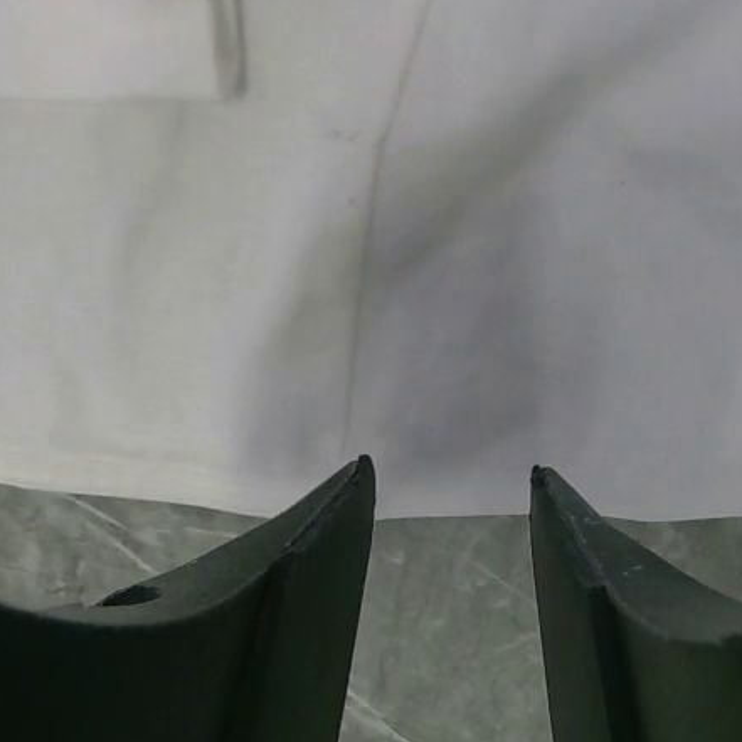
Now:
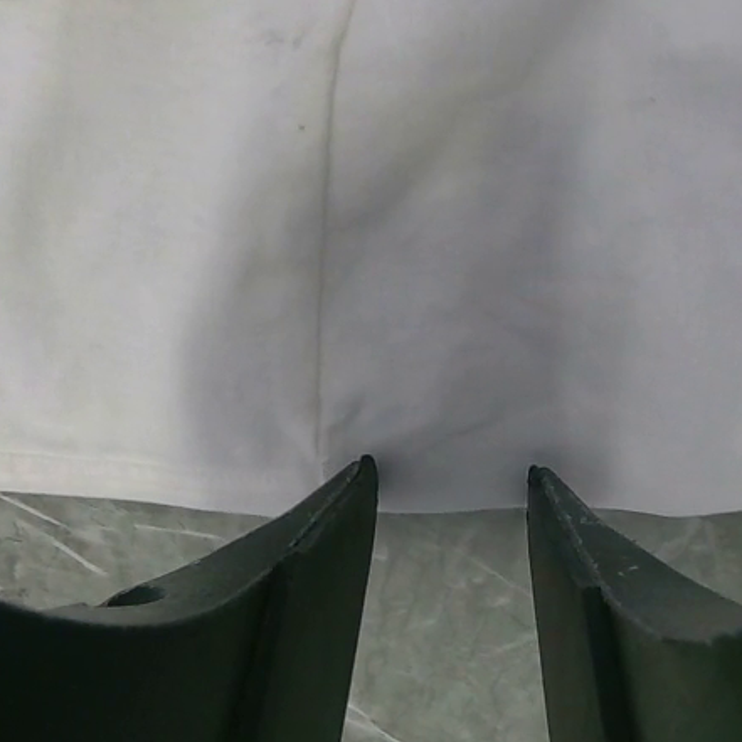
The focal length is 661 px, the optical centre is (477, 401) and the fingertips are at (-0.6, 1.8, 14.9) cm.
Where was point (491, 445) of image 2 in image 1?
[494, 456]
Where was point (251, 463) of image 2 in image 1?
[287, 472]
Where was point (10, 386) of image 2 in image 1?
[95, 403]
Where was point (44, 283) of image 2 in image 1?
[134, 318]
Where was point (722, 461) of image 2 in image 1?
[691, 475]
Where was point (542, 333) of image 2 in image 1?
[538, 364]
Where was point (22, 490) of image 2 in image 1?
[94, 493]
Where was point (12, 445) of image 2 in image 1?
[90, 453]
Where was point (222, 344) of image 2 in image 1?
[273, 370]
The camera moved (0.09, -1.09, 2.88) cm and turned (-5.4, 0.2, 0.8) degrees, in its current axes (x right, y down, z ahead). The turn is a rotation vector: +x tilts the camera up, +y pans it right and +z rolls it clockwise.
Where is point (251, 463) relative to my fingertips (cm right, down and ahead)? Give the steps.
Same point in image 1: (287, 472)
Lens distortion: small
Without the rotation = (287, 472) rotated by (5.4, -0.2, -0.8) degrees = (286, 412)
Parallax in y = 412 - 463 = -51 px
Pixels from centre = 412 - 401 = 11 px
Depth = (focal length * move down - pixels from centre * move ahead) / parallax = (661 * (-1.09) - 11 * 2.88) / (-51) = (-720.49 - 31.68) / (-51) = -752.17 / (-51) = 14.7 cm
Right of the camera = (x - centre x) * depth / focal length = (251 - 477) * 14.7 / 661 = -5.0 cm
Down from the camera = (y - centre y) * depth / focal length = (463 - 401) * 14.7 / 661 = 1.4 cm
Offset = (right, down, depth) - fingertips = (-5.0, 1.4, 14.7) - (-0.6, 1.8, 14.9) = (-4.4, -0.4, -0.2) cm
Would closing now pinch that exact spot? maybe
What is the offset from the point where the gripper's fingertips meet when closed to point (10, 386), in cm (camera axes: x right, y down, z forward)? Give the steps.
Same point in image 1: (95, 403)
Lens distortion: small
Without the rotation = (95, 403) rotated by (5.4, -0.2, -0.8) degrees = (90, 346)
Parallax in x = 90 - 10 = 80 px
Pixels from centre = 90 - 477 = -387 px
Depth = (focal length * move right - pixels from centre * move ahead) / parallax = (661 * 0.09 - (-387) * 2.88) / 80 = (59.49 - (-1114.56)) / 80 = 1174.05 / 80 = 14.7 cm
Right of the camera = (x - centre x) * depth / focal length = (10 - 477) * 14.7 / 661 = -10.4 cm
Down from the camera = (y - centre y) * depth / focal length = (386 - 401) * 14.7 / 661 = -0.3 cm
Offset = (right, down, depth) - fingertips = (-10.4, -0.3, 14.7) - (-0.6, 1.8, 14.9) = (-9.8, -2.1, -0.2) cm
Would closing now pinch that exact spot? no
